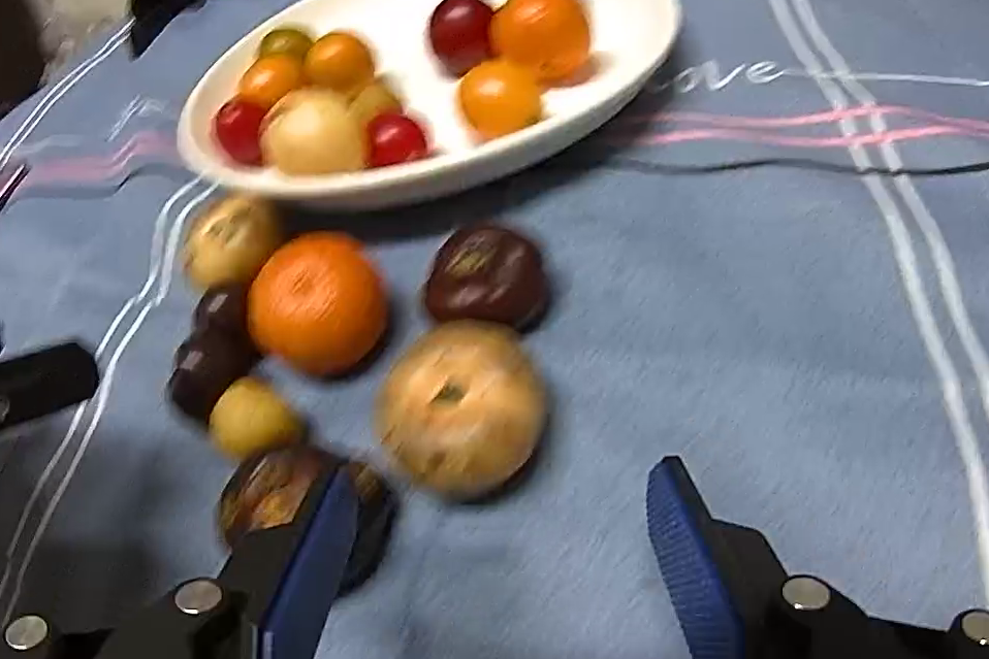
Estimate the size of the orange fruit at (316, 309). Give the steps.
True size ~ 4.4 cm
Edges: (289, 363), (353, 240)
Size in pixels = sqrt((353 - 289)**2 + (363 - 240)**2) = 139 px
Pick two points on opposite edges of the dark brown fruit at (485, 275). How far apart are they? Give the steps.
True size ~ 3.7 cm
Edges: (430, 270), (549, 281)
Size in pixels = sqrt((549 - 430)**2 + (281 - 270)**2) = 120 px
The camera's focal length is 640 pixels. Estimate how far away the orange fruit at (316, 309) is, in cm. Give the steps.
Distance = focal length * true size / size in pixels = 640 * 4.4 / 139 = 20.3 cm
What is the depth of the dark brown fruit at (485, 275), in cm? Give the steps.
Distance = focal length * true size / size in pixels = 640 * 3.7 / 120 = 19.7 cm
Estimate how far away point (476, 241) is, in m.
0.200
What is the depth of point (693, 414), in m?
0.166
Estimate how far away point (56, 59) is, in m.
1.199
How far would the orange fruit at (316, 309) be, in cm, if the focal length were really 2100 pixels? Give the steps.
Distance = focal length * true size / size in pixels = 2100 * 4.4 / 139 = 66.5 cm
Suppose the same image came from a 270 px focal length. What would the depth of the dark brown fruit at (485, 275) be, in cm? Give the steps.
Distance = focal length * true size / size in pixels = 270 * 3.7 / 120 = 8.3 cm
